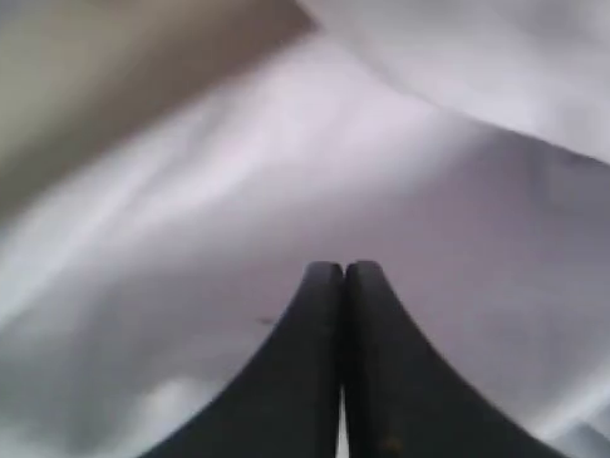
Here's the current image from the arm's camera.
My fingers reach the white T-shirt at (468, 175) once I move 0.037 metres right, 0.002 metres up and 0.055 metres forward.
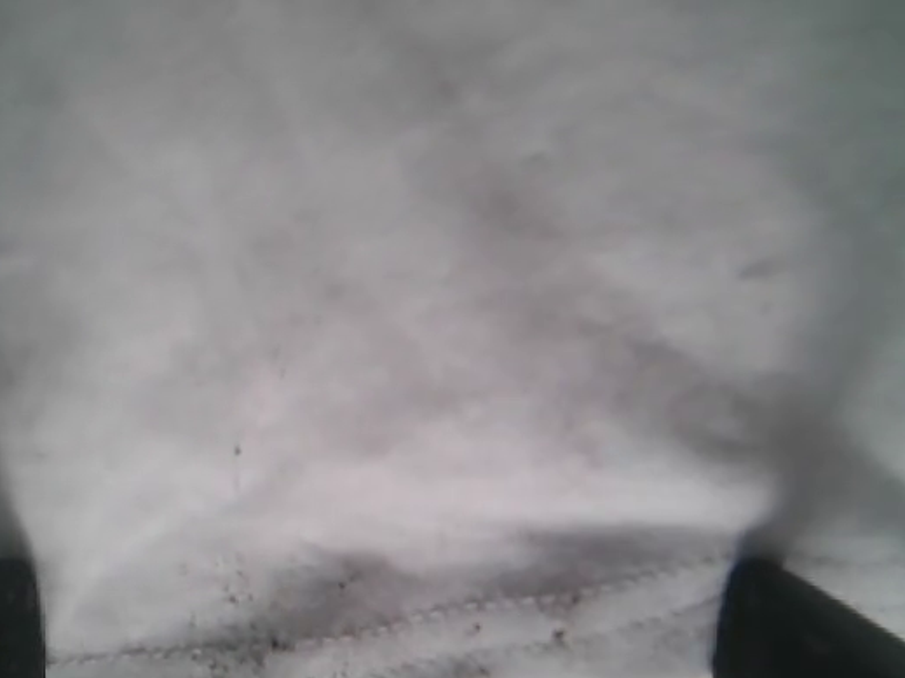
My fingers reach the bottom hem at (382, 637) once I move 0.001 metres right, 0.004 metres down and 0.000 metres back.
